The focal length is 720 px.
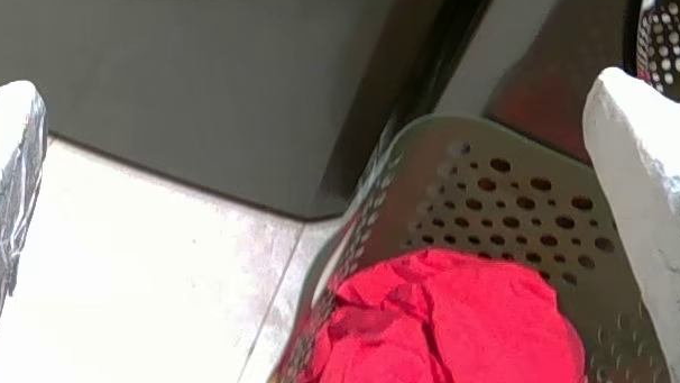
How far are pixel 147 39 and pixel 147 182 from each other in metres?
0.23

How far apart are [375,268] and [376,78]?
201 millimetres

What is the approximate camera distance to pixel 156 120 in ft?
2.62

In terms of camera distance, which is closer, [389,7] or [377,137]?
[389,7]

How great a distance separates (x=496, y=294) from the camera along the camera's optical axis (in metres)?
0.72

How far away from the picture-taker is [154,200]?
86.7 cm

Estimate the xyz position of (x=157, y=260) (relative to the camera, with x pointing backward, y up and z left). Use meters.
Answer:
(-0.827, -0.077, 0.209)

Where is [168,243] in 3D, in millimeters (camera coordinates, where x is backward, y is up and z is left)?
(-843, -59, 199)

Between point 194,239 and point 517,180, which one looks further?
point 194,239

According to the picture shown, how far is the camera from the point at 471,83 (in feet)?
2.15

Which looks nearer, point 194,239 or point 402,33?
point 402,33

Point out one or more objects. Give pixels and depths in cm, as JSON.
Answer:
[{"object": "green perforated laundry basket", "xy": [490, 191], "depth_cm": 70.1}, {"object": "crumpled red garment", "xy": [447, 368], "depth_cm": 67.3}]

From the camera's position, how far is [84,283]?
78.9 cm

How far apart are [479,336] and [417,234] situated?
0.12 m

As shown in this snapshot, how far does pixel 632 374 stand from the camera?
0.65 meters

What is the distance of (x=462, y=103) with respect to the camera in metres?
0.67

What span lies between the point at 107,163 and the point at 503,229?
18.53 inches

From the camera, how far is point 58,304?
77.0 centimetres
